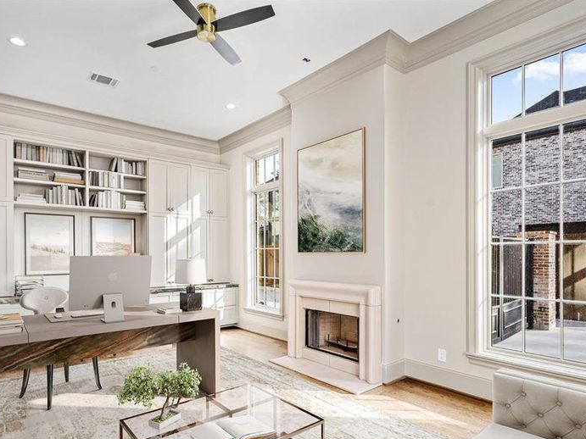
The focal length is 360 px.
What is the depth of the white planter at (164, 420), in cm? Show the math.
Edge pixels: (149, 425), (179, 411)
Real size ≈ 17.1 cm
Size in pixels = √((179 - 149)² + (425 - 411)²) = 33 px
Depth = focal length · real size / size in pixels = 360 · 17.1 / 33 = 186.5 cm
